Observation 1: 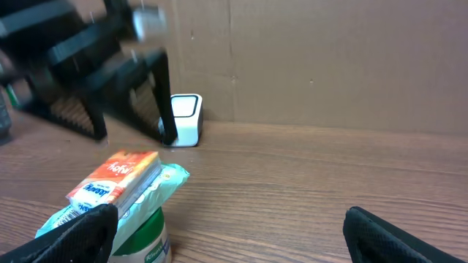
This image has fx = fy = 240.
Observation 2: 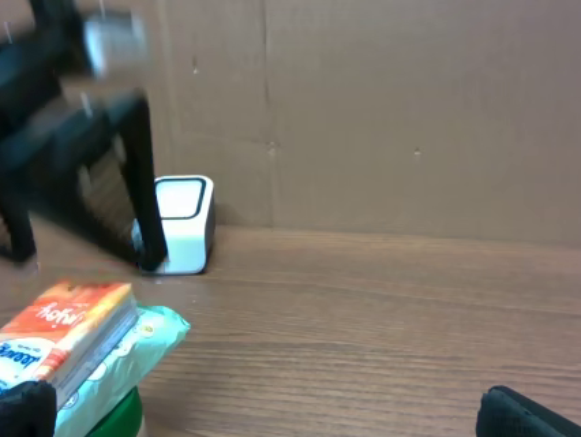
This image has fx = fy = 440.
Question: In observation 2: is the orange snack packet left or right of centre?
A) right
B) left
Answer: B

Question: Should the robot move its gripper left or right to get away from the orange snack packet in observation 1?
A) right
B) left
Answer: A

